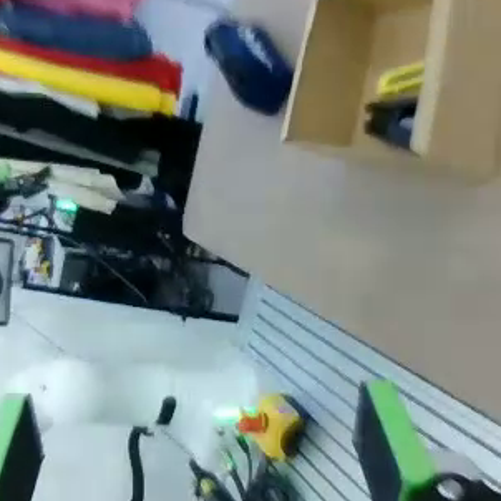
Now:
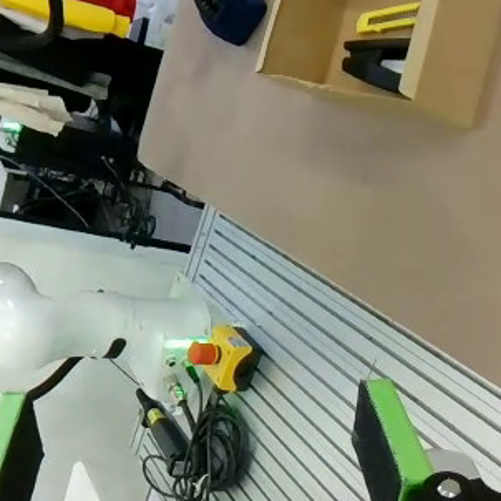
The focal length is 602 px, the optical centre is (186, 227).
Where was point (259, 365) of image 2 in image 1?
[307, 431]
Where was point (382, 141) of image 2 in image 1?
[406, 200]
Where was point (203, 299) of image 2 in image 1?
[251, 368]
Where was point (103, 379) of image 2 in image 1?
[161, 456]
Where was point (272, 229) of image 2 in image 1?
[309, 294]
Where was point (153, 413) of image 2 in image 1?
[205, 483]
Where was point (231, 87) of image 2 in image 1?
[265, 157]
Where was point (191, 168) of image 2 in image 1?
[232, 239]
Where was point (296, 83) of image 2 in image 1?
[320, 148]
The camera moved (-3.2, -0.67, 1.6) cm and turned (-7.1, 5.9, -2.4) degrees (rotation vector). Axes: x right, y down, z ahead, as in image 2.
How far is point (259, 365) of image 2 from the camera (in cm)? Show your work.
Match in image 1: (307, 431)
Lens distortion: too large to triangulate
Depth by eye: about 91.5 cm
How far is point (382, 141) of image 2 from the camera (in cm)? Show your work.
Match in image 1: (406, 200)
Lens distortion: too large to triangulate
Depth by eye: about 58.2 cm
